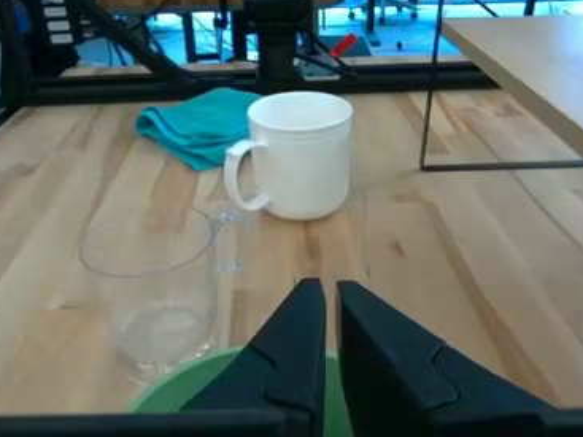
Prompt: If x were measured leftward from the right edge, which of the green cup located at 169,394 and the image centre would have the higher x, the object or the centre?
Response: the object

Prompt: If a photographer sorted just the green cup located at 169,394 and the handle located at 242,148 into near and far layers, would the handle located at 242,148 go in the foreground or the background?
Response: the background

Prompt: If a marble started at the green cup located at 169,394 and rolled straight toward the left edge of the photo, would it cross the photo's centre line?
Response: no

